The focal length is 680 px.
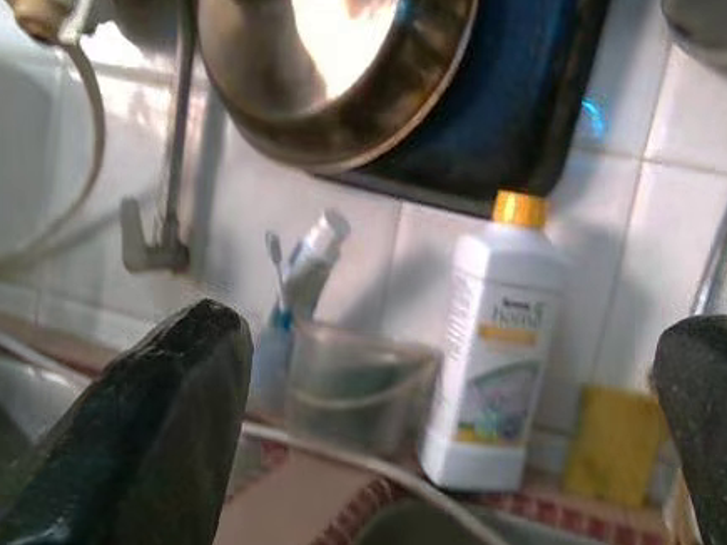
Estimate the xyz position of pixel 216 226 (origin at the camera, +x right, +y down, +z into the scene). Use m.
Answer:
(-0.141, -0.044, 0.661)

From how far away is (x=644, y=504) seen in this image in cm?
51.8

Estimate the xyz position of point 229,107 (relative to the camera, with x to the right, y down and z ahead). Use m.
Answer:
(-0.116, -0.143, 0.597)

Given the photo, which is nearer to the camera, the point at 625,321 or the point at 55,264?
the point at 625,321

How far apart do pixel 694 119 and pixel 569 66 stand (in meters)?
0.11

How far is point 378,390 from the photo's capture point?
504 millimetres

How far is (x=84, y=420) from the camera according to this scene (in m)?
0.07

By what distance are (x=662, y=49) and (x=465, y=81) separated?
161mm

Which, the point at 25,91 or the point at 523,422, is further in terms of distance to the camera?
the point at 25,91

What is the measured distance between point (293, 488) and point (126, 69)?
0.46 meters

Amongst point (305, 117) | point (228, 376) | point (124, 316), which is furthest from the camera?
point (124, 316)

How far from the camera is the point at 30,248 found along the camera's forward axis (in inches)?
28.84

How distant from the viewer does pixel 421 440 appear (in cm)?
51.9

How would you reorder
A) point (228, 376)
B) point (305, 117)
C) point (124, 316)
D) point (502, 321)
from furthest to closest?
point (124, 316) → point (305, 117) → point (502, 321) → point (228, 376)

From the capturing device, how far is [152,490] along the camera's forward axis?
0.213 ft

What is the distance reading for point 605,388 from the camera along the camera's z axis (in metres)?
0.52

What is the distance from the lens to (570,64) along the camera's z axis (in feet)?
1.67

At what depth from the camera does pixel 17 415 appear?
0.64 m

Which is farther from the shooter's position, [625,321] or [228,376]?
[625,321]

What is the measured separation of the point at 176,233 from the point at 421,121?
266 millimetres

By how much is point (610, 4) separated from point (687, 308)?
0.819ft

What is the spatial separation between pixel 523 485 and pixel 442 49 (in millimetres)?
342

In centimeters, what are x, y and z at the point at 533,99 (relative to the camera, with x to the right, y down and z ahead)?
(13.1, -13.2, 51.2)
